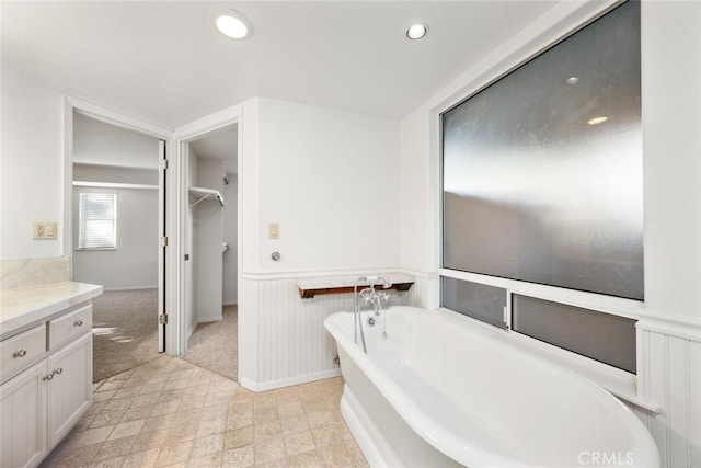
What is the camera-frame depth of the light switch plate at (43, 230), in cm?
178.6
